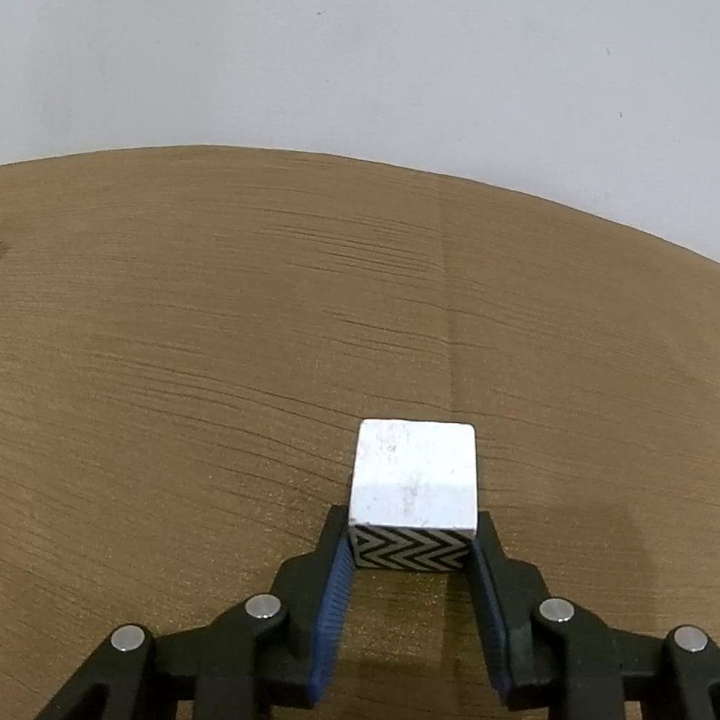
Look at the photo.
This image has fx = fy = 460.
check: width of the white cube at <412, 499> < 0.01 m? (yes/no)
No
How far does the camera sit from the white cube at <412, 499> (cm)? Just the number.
10.6
